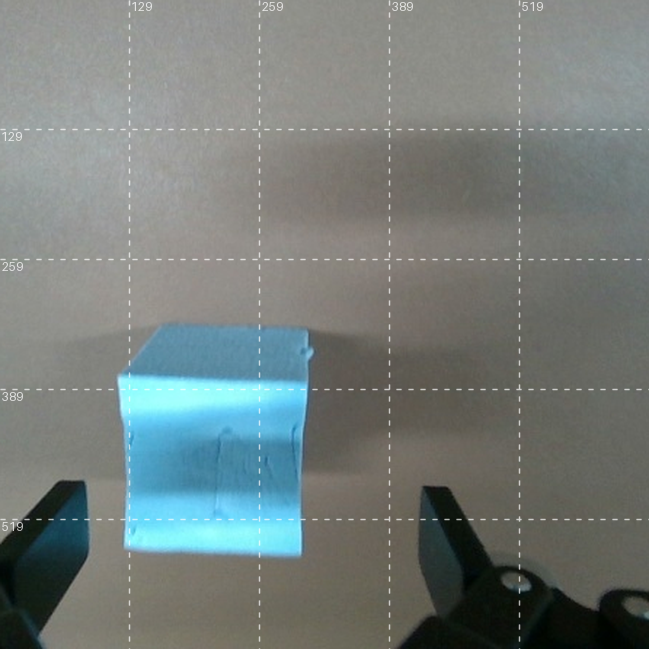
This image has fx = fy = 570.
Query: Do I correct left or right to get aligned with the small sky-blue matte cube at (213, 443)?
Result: left
